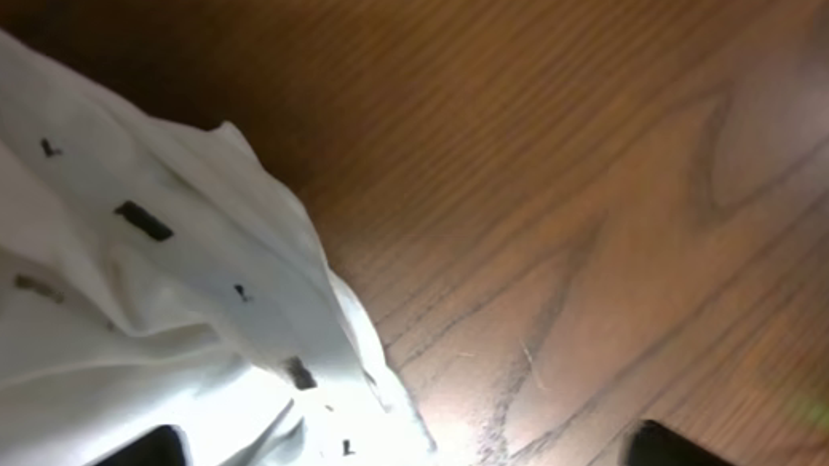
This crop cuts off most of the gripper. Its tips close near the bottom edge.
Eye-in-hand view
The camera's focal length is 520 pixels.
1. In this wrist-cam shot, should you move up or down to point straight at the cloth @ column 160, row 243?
Up
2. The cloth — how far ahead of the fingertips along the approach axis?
About 6.6 centimeters
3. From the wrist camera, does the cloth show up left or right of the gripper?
Left
